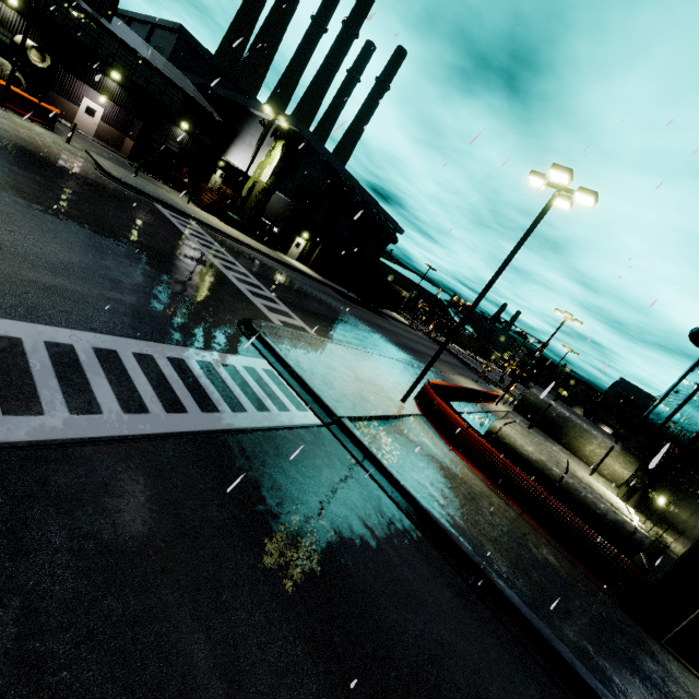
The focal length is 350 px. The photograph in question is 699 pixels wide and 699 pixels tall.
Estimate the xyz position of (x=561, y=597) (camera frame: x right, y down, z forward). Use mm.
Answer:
(5404, 6321, 8891)

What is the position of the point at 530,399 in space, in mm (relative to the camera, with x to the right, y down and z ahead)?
(9592, 2637, 18547)

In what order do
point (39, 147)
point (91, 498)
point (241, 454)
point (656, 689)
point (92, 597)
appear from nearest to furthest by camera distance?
1. point (92, 597)
2. point (91, 498)
3. point (241, 454)
4. point (656, 689)
5. point (39, 147)

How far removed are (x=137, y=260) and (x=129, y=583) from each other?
10.8 metres

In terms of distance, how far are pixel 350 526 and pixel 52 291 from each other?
7674 mm

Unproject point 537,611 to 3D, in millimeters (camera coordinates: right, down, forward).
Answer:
(4264, 5920, 7910)

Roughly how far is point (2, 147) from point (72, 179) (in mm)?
2288

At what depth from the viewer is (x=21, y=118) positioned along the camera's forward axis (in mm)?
19844

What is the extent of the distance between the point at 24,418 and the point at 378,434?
8782 mm

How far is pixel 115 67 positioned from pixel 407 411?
3502cm

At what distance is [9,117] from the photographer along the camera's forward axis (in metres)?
18.3

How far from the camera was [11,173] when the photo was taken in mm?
11805

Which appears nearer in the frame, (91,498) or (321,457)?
(91,498)

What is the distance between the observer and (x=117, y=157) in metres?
28.6

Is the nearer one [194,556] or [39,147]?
[194,556]

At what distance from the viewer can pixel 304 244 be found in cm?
3869

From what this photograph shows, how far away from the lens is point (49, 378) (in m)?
5.27

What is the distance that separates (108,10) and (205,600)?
41730 millimetres

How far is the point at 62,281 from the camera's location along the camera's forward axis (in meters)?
7.83

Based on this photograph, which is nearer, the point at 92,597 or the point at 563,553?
the point at 92,597

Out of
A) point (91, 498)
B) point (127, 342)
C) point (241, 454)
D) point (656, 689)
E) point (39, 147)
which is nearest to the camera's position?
point (91, 498)

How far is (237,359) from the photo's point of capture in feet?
31.4

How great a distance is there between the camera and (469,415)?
69.7 ft
